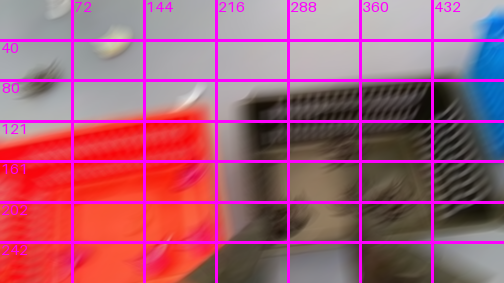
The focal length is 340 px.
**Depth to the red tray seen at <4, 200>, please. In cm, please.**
It's about 22.9 cm away.

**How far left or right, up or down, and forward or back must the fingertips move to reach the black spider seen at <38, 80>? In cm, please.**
23.0 cm to the left, 3.3 cm up and 22.8 cm forward in the gripper frame.

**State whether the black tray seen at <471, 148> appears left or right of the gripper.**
My answer: right.

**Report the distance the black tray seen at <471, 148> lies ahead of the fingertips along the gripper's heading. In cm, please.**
12.4 cm in the pointing direction.

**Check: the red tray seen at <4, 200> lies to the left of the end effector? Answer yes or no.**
yes

